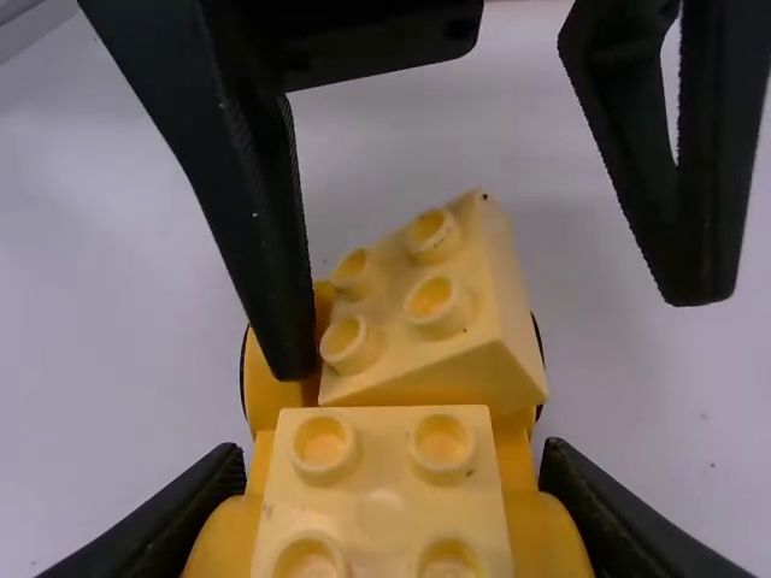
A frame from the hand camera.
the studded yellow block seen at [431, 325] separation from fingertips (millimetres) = 40
